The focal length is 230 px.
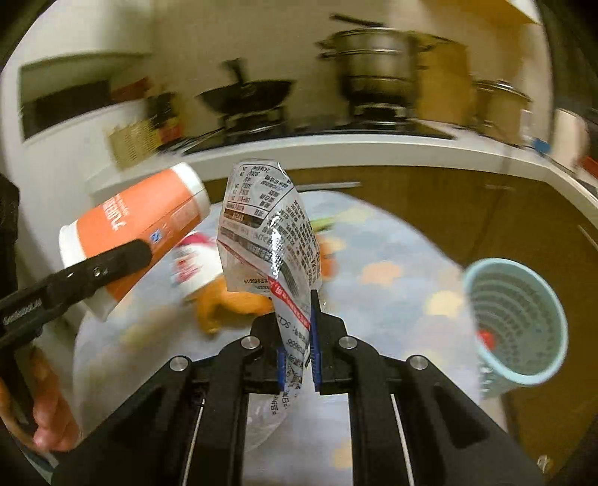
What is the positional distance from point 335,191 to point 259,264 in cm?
39.2

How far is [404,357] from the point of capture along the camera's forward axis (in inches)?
7.38

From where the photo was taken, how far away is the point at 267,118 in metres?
0.663

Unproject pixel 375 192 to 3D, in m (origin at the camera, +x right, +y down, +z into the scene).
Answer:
(0.172, -0.113, 0.481)

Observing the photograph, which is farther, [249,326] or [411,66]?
[411,66]

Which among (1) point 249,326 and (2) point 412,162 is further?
(2) point 412,162

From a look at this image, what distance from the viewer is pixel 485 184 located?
1.434ft

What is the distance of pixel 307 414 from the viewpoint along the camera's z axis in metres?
0.159

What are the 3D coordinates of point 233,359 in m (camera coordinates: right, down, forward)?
(-0.021, 0.038, 0.067)

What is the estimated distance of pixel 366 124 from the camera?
0.550 metres

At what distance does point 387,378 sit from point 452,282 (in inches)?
10.22

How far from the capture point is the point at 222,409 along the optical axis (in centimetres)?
4.7

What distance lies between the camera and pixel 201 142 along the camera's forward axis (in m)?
0.605

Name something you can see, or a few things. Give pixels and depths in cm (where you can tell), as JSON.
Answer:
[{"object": "pale patterned cloth", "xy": [392, 269], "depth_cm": 27.9}, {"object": "light blue slotted basket", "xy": [520, 318]}, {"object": "clear printed plastic wrapper", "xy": [269, 239]}]

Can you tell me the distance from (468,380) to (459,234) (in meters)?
0.509

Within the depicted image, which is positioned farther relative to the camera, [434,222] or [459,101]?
[459,101]

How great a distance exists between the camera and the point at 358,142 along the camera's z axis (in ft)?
1.341

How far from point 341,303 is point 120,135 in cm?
82.3
